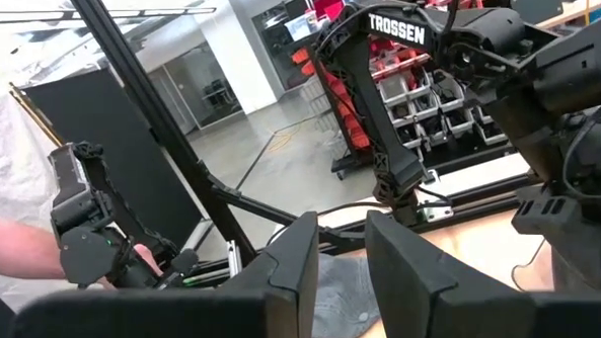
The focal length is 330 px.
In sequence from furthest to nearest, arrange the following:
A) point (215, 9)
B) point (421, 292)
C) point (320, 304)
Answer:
point (215, 9) > point (320, 304) > point (421, 292)

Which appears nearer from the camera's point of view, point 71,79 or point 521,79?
point 521,79

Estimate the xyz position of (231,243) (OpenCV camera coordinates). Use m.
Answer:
(-0.150, 0.163, 0.713)

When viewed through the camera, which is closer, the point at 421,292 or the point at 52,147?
the point at 421,292

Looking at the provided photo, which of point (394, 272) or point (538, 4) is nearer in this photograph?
point (394, 272)

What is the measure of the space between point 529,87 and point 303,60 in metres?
2.584

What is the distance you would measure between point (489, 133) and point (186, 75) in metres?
4.557

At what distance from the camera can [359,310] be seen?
51.4cm

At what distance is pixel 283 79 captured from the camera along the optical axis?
5.407 metres

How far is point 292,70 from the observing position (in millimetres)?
5365

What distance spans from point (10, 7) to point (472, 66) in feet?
11.670

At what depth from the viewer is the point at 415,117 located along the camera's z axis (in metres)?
2.145

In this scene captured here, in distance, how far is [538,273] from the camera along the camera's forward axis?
45.4 cm

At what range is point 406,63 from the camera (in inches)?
80.38

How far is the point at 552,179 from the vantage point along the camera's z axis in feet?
1.051

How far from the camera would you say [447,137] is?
2.181 meters

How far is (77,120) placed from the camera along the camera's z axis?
2358 millimetres

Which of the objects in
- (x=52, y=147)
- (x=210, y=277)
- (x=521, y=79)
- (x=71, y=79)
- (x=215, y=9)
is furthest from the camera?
(x=215, y=9)

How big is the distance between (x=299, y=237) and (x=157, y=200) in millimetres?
2964

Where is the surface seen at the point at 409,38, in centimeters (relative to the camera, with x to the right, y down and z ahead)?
(13.3, -15.8, 38.9)

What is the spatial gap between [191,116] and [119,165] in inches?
118.30

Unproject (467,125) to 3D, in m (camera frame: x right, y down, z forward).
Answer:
(1.104, -0.284, 2.112)

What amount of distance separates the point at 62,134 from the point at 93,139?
0.222 metres
